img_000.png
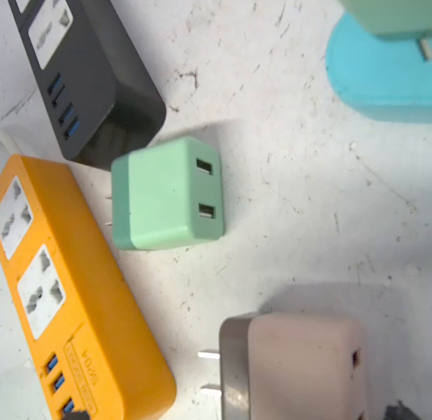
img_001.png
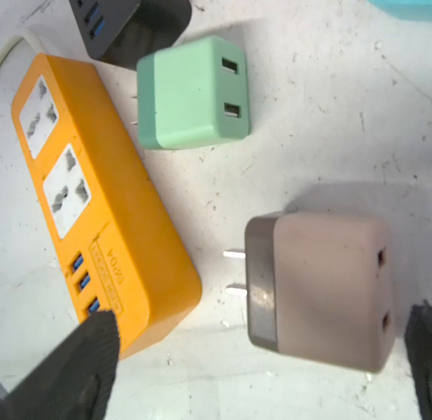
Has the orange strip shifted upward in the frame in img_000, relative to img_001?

no

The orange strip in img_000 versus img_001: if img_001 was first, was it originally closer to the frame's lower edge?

no

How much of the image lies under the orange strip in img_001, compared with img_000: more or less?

more

